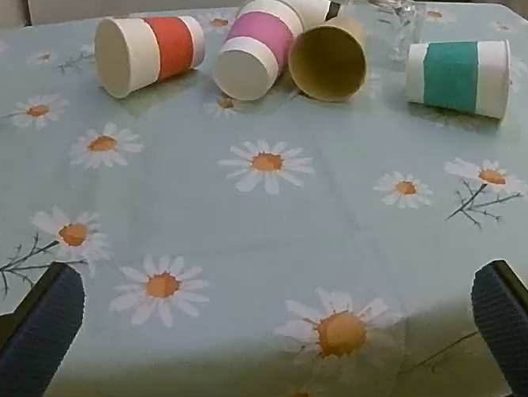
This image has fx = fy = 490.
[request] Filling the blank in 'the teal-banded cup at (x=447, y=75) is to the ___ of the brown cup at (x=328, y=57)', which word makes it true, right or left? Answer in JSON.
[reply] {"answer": "right"}
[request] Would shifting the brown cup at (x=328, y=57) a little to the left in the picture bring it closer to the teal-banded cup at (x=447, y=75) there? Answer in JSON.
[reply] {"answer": "no"}
